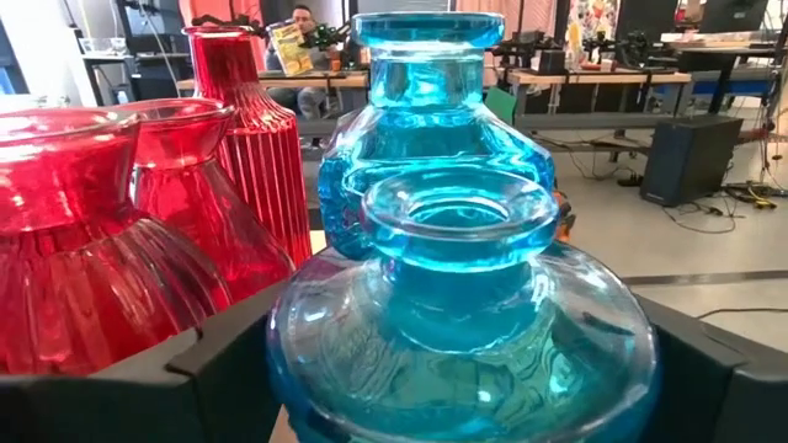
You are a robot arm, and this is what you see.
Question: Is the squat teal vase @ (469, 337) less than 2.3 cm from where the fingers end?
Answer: No.

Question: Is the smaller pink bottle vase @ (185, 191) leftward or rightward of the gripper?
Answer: Left.

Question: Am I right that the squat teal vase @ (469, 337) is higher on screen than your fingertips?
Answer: No.

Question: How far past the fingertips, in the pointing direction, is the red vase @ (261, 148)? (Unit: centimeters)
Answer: 8.6 cm.

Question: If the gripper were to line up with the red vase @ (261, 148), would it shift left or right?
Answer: Left.

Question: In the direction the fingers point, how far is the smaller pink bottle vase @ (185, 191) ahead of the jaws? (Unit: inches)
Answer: 1.1 in.

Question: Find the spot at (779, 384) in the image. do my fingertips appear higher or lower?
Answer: Higher.

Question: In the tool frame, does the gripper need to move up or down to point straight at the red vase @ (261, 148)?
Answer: Up.

